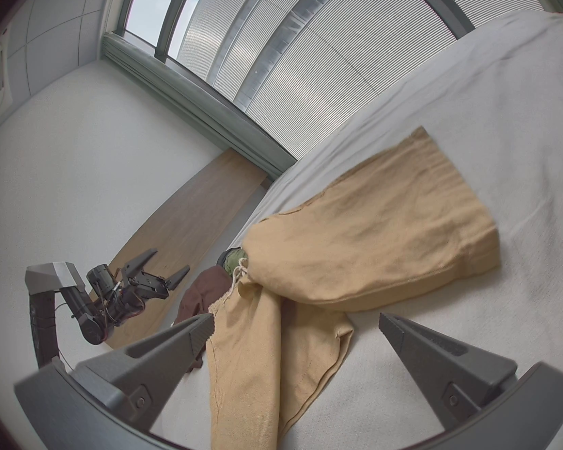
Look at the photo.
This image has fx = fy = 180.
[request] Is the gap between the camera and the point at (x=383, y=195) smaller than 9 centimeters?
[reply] no
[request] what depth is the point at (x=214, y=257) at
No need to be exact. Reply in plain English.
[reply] The estimated depth of the point at (x=214, y=257) from the camera is 99 centimeters.
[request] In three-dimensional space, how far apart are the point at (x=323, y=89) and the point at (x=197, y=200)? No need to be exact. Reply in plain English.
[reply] The direct distance between the point at (x=323, y=89) and the point at (x=197, y=200) works out to 103 centimeters.
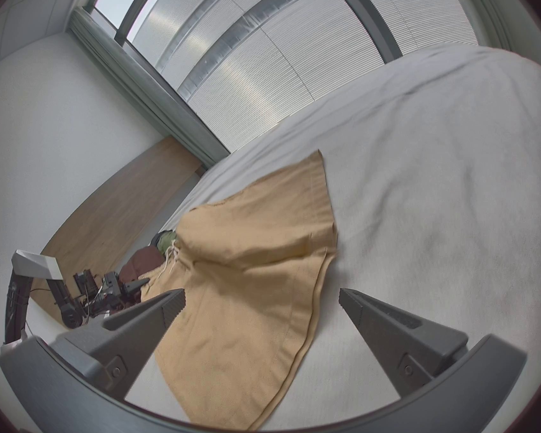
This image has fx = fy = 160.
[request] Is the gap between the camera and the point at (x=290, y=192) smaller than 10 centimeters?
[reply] no
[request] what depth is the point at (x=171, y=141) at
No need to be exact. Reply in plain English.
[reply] The estimated depth of the point at (x=171, y=141) from the camera is 115 centimeters.
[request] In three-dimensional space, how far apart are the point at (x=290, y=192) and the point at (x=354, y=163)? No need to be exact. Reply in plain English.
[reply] The direct distance between the point at (x=290, y=192) and the point at (x=354, y=163) works out to 11 centimeters.
